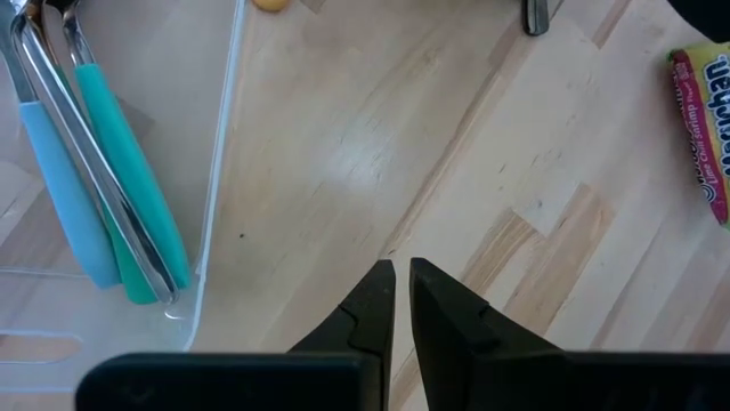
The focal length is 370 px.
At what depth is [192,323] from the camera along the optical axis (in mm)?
201

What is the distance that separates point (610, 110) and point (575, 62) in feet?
0.149

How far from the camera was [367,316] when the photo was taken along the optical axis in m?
0.070

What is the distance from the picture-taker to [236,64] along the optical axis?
0.632ft

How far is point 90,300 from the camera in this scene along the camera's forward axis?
7.31 inches

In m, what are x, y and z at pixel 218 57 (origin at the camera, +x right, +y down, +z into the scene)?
(-0.077, -0.078, 0.190)

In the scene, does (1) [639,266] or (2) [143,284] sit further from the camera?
(1) [639,266]

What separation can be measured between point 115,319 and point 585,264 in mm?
304

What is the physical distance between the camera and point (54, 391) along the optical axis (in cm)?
18.6

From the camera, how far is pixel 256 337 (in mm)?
211

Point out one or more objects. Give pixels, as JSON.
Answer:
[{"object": "clear tray", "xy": [180, 137]}]

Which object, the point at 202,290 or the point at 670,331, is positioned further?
the point at 670,331

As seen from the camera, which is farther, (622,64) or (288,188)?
(622,64)

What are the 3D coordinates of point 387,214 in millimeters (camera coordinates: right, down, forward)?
(12, 3, 225)

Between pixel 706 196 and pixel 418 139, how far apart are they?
0.236 m

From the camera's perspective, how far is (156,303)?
7.66 inches

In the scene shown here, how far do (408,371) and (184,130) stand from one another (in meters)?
0.197

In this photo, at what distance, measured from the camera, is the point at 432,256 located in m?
0.236
